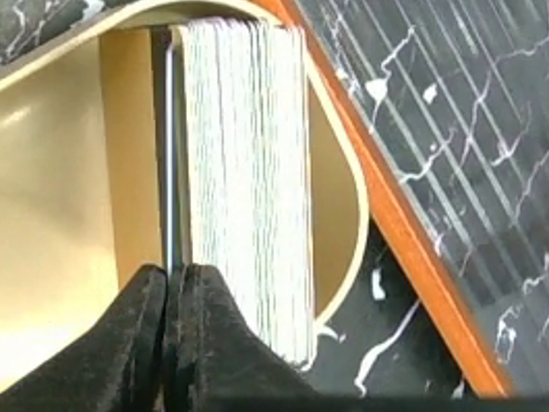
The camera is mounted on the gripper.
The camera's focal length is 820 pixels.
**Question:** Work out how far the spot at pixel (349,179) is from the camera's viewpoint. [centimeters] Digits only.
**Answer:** 22.2

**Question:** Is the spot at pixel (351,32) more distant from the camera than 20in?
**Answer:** no

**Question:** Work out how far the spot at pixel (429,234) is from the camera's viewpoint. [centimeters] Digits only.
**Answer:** 29.1

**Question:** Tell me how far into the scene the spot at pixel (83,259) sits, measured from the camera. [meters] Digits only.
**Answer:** 0.240

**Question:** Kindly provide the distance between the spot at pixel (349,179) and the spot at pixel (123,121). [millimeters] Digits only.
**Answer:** 63

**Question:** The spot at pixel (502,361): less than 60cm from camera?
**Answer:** yes

